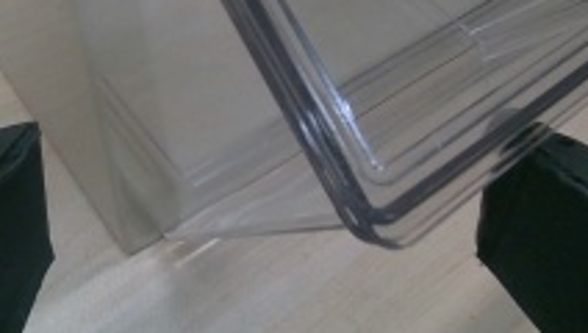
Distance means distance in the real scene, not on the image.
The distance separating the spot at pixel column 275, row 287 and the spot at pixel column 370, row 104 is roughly 67 millimeters.
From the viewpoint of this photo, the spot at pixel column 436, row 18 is 215 millimeters away.
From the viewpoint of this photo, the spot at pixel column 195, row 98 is 176 millimeters away.
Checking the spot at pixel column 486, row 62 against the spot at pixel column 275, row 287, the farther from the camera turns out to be the spot at pixel column 486, row 62.
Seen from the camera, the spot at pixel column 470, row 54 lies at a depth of 209 millimeters.
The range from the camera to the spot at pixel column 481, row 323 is 159 millimeters.
